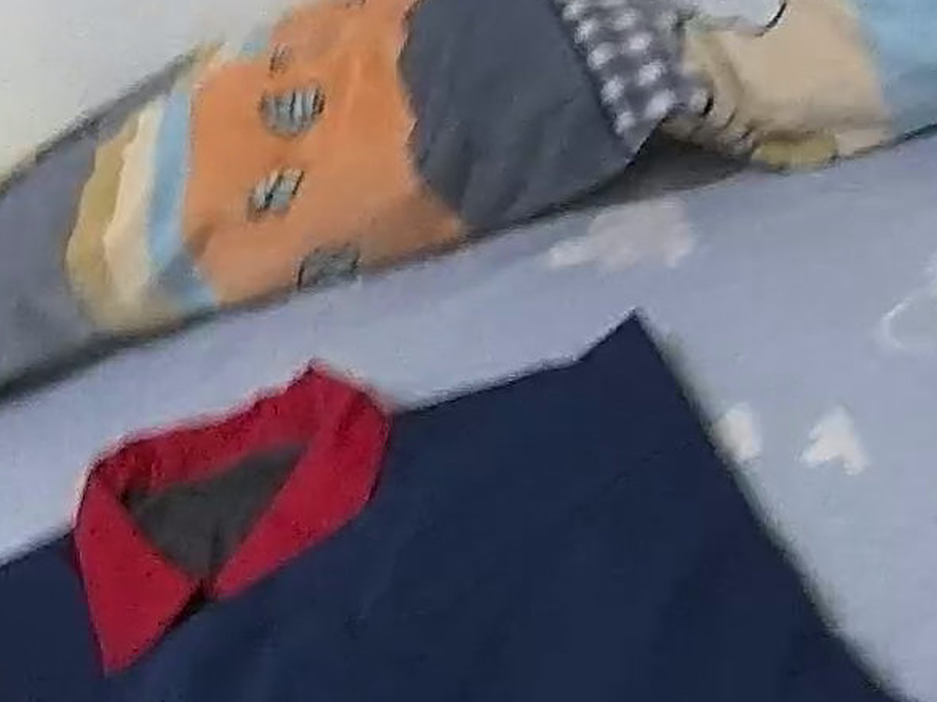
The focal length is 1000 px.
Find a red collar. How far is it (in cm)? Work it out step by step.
Position in the image: (339, 428)
Opposite edges: (83, 581), (369, 396)
Span in the image = sqrt((369 - 83)^2 + (581 - 396)^2) = 341 px
True span ≈ 17.3 cm
Distance from the camera = focal length * true span / span in the image = 1000 * 17.3 / 341 = 50.7 cm
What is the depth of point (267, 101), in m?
0.653
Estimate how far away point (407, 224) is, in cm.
59.9
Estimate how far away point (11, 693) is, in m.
0.453
